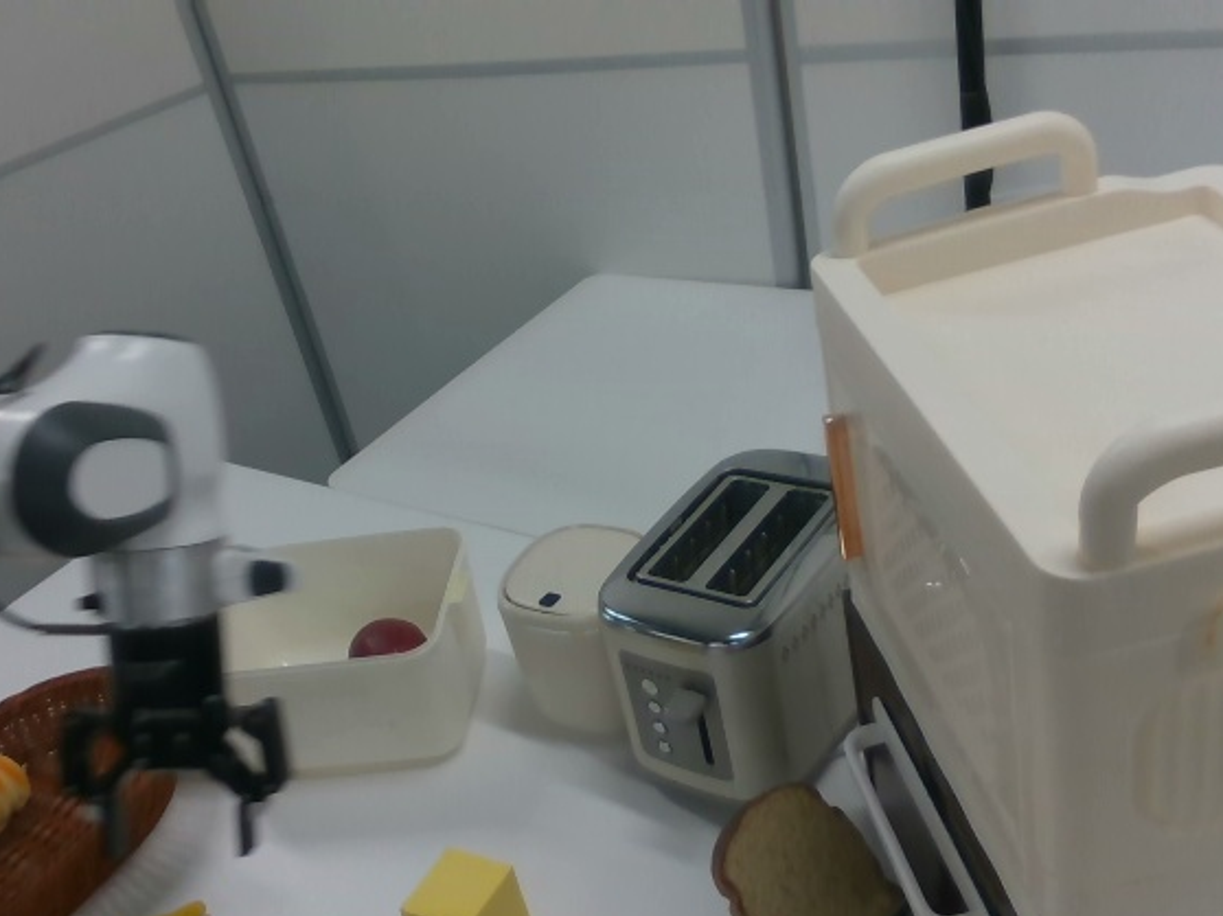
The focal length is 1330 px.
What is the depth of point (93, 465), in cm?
74.8
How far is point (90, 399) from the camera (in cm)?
77.1
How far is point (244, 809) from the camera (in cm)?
88.2
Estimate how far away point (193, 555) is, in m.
0.840
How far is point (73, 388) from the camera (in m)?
0.770
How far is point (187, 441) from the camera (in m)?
0.830
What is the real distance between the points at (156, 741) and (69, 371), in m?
0.252
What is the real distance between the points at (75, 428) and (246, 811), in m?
0.291
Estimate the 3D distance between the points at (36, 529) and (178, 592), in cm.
11.8
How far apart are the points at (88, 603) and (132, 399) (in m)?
0.138
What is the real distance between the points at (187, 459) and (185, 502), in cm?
2.8
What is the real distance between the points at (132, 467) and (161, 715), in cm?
19.0
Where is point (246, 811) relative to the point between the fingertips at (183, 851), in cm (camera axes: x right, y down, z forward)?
4.7, -3.0, -1.7
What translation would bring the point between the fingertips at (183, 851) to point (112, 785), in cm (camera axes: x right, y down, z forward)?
-4.2, -4.8, -1.7
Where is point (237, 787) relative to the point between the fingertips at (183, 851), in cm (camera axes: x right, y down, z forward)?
4.3, -4.8, -2.5
